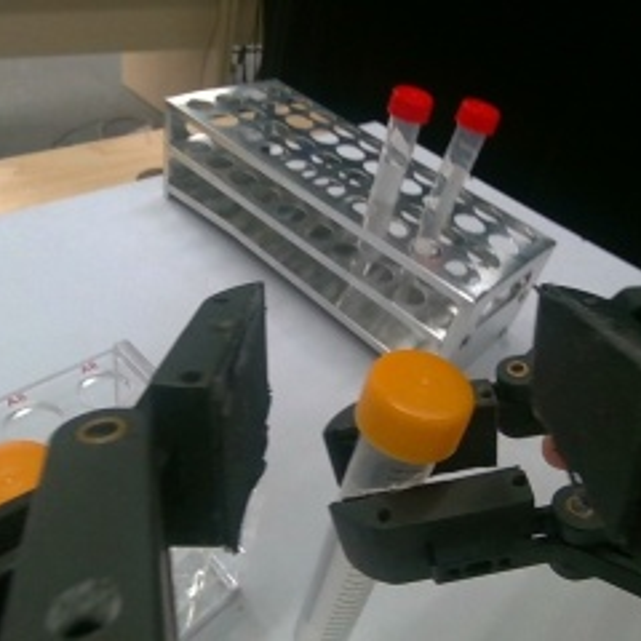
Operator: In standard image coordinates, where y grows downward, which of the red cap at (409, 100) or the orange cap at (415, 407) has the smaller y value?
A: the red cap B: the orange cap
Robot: A
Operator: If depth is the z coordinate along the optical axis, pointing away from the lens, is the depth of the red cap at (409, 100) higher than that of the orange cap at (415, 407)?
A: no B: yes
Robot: B
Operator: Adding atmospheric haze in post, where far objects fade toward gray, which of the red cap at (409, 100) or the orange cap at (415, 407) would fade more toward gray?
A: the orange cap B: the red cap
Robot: B
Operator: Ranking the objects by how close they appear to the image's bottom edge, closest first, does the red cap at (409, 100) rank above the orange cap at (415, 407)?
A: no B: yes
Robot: A
